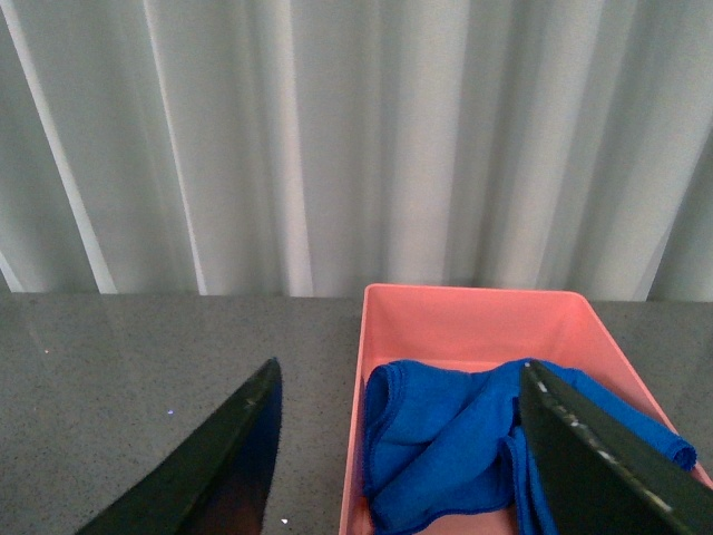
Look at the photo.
Prompt: Let me know whether the point at 87,17 is farther from the camera than 30 inches. (yes/no)
Response: no

Prompt: Given the pink bin located at 468,313 and the point at 487,494, return the one farther from the camera.
Response: the pink bin located at 468,313

Prompt: The point at 602,463 or the point at 306,140, farther from camera?
Response: the point at 306,140

Prompt: Find which of the point at 686,127 and the blue towel located at 446,440 lies farther from the camera.
Response: the point at 686,127

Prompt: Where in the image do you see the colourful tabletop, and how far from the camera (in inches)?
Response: no colourful tabletop in view

